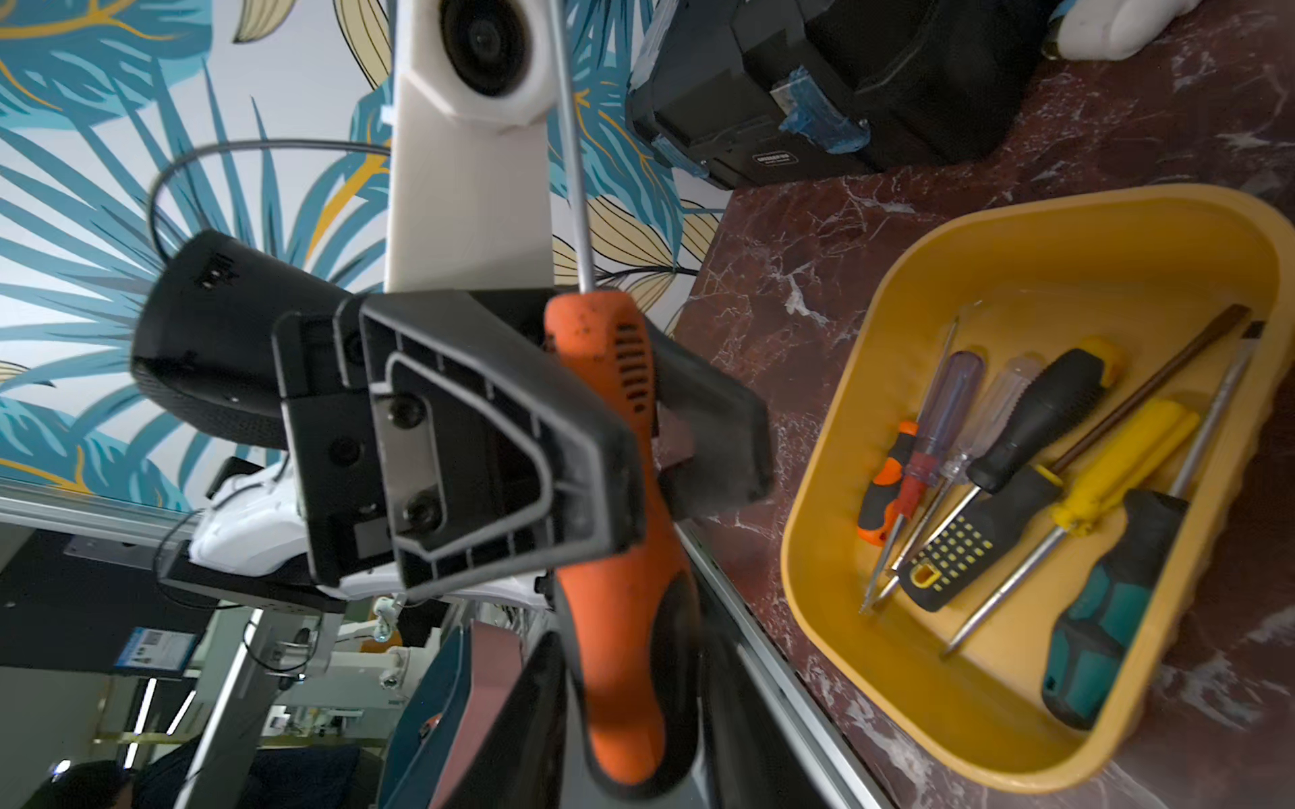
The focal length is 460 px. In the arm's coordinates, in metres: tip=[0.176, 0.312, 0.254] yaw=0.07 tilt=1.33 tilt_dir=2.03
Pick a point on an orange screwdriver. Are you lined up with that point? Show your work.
Orange screwdriver: at (630, 630)
Where the gripper would land, going straight down: (1084, 721)
Gap right in the image: about 0.025 m, after correcting for the viewing angle (in raw pixels, the point is left of the landing spot)
Gap up in the image: about -0.002 m
Image right, in the arm's axes = (cos(yaw), sin(yaw)) = (cos(0.07), sin(0.07)) = (0.998, 0.070)
Image up, in the arm's axes = (-sin(yaw), cos(yaw)) = (-0.070, 0.998)
Move = gap right * image right + gap up * image up = 0.025 * (0.998, 0.070) + (-0.002) * (-0.070, 0.998) = (0.025, 0.000) m
Goal = tip + move = (0.176, 0.312) + (0.025, 0.000) = (0.201, 0.312) m
Length of the move = sqrt(0.025^2 + 0.000^2) = 0.025 m
Lined up (within 0.02 m)? 0.025 >= 0.02, so no
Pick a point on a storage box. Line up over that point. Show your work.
Storage box: at (806, 560)
Where the gripper would land, going straight down: (1084, 721)
Gap right in the image: about -0.100 m
Gap up in the image: about 0.086 m
Image right, in the arm's axes = (cos(yaw), sin(yaw)) = (cos(0.07), sin(0.07)) = (0.998, 0.070)
Image up, in the arm's axes = (-sin(yaw), cos(yaw)) = (-0.070, 0.998)
Move = gap right * image right + gap up * image up = -0.100 * (0.998, 0.070) + 0.086 * (-0.070, 0.998) = (-0.106, 0.079) m
Goal = tip + move = (0.176, 0.312) + (-0.106, 0.079) = (0.070, 0.391) m
Length of the move = sqrt((-0.106)^2 + 0.079^2) = 0.132 m
Lined up before moving (within 0.02 m)? 0.132 >= 0.02, so no
